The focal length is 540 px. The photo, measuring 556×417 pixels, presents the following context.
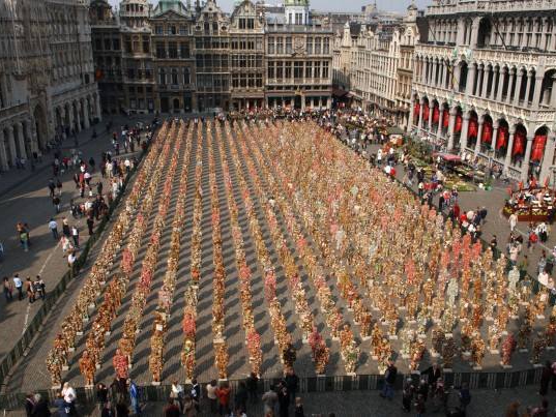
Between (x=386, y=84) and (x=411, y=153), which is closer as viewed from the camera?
(x=411, y=153)

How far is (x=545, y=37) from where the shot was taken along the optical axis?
44.5 m

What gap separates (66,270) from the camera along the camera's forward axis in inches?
1160

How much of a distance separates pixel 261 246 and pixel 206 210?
34.1ft

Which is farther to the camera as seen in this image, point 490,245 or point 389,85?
point 389,85

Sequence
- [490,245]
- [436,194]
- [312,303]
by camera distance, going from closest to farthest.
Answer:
[312,303]
[490,245]
[436,194]

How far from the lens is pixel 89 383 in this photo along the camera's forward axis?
765 inches

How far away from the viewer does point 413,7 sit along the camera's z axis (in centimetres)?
6776

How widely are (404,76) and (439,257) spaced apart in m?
45.9

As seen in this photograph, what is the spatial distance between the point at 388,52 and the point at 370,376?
63442mm

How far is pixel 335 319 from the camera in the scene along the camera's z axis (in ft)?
73.3

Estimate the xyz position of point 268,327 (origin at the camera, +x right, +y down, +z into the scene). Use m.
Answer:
(-0.41, 5.20, 23.40)

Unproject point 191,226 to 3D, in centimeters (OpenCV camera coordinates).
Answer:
(-576, 117, 3556)

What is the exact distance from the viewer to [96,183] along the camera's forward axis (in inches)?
1825

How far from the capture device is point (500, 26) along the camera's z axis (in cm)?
5040

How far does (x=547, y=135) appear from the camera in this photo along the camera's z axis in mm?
44543

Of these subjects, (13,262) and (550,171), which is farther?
(550,171)

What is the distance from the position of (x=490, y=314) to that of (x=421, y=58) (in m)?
46.1

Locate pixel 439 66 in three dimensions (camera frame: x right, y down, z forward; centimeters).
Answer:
(1812, -1591, 5987)

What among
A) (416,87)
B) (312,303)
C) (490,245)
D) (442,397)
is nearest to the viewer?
(442,397)

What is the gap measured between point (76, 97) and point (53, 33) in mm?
8772

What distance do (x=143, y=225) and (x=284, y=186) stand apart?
1219 centimetres

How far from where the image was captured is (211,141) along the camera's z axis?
61.2 m
